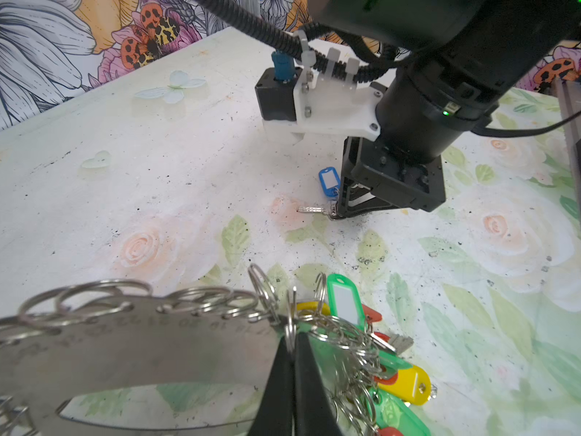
camera-to-point at [304, 198] distance: 281 mm
farther from viewpoint the point at [337, 107] vs the point at [431, 125]: the point at [337, 107]
depth of the point at [202, 258]: 239 mm
which farther the point at [86, 113] vs the point at [203, 260]: the point at [86, 113]
3D distance between the point at [202, 258] and the point at [304, 198]: 123 mm
estimated depth of the point at [548, 239]: 249 mm
